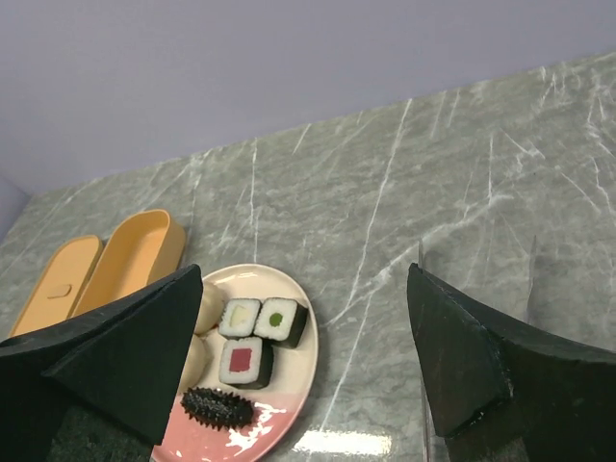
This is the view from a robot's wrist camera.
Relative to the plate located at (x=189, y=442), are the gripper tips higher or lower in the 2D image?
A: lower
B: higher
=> B: higher
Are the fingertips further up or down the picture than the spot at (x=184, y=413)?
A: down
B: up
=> B: up
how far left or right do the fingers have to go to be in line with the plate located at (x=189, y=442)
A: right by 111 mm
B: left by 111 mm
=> B: left by 111 mm
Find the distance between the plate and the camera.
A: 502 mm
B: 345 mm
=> B: 345 mm
